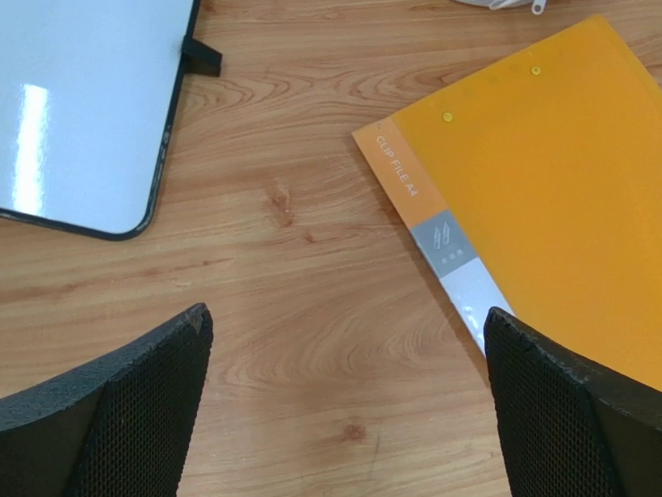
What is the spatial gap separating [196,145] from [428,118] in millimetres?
178

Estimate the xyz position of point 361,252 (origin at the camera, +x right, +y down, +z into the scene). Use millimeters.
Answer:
(23, 3, 392)

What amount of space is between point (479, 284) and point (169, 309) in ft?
0.724

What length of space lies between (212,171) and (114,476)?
32.4cm

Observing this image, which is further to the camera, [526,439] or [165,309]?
[165,309]

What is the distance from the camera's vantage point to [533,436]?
0.350 feet

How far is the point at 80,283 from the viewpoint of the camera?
368mm

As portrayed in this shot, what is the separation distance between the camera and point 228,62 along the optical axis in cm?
41.6

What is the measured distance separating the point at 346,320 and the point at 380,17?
10.04 inches

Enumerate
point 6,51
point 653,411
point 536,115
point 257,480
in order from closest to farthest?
point 653,411 → point 6,51 → point 257,480 → point 536,115

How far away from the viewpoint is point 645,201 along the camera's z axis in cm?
40.3

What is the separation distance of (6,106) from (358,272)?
24.6cm

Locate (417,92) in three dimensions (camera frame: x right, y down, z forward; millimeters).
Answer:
(71, -127, 426)

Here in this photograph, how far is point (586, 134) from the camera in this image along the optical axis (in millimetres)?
411

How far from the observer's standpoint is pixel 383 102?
421mm

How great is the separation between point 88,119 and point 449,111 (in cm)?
25.8

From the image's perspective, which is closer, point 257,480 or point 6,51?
point 6,51

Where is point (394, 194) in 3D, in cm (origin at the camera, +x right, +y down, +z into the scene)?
(4.7, -4.0, 38.7)

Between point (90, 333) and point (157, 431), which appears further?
point (90, 333)

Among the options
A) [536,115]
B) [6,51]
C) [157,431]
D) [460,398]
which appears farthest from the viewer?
[536,115]

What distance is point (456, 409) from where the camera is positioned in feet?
1.221

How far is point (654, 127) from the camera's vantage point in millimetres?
416

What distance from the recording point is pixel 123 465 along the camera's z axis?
92mm
